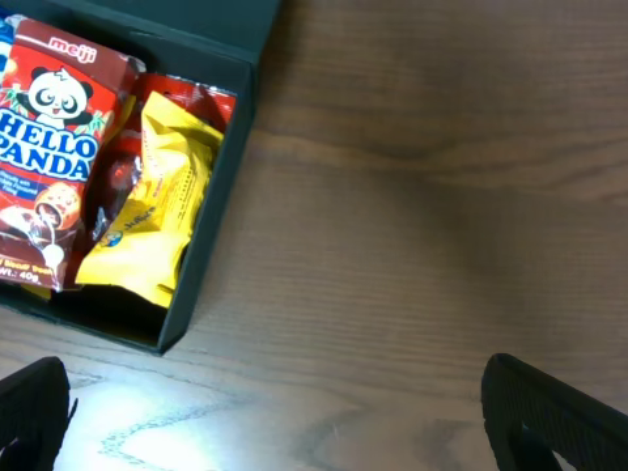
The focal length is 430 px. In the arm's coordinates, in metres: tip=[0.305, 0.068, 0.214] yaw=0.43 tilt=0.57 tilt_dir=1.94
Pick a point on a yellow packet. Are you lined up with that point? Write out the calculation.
Yellow packet: at (131, 262)
Where the gripper would land: (258, 322)
Gap right in the picture ≈ -0.072 m
Gap up in the picture ≈ 0.039 m
Picture right, in the arm's axes = (cos(yaw), sin(yaw)) = (cos(0.43), sin(0.43)) = (0.909, 0.417)
Picture up, in the arm's axes = (-sin(yaw), cos(yaw)) = (-0.417, 0.909)
Move = gap right * picture right + gap up * picture up = -0.072 * (0.909, 0.417) + 0.039 * (-0.417, 0.909) = (-0.082, 0.005) m
Target = tip + move = (0.305, 0.068) + (-0.082, 0.005) = (0.223, 0.073) m
Length of the move = sqrt((-0.082)^2 + 0.005^2) = 0.082 m
Lined up (within 0.02 m)? 0.082 >= 0.02, so no
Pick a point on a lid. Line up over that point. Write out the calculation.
Lid: at (221, 25)
Where the gripper would land: (258, 322)
Gap right in the picture ≈ -0.025 m
Gap up in the picture ≈ 0.184 m
Picture right, in the arm's axes = (cos(yaw), sin(yaw)) = (cos(0.43), sin(0.43)) = (0.909, 0.417)
Picture up, in the arm's axes = (-sin(yaw), cos(yaw)) = (-0.417, 0.909)
Move = gap right * picture right + gap up * picture up = -0.025 * (0.909, 0.417) + 0.184 * (-0.417, 0.909) = (-0.099, 0.157) m
Target = tip + move = (0.305, 0.068) + (-0.099, 0.157) = (0.206, 0.225) m
Length of the move = sqrt((-0.099)^2 + 0.157^2) = 0.186 m
Already lined up (within 0.02 m)? 0.186 >= 0.02, so no
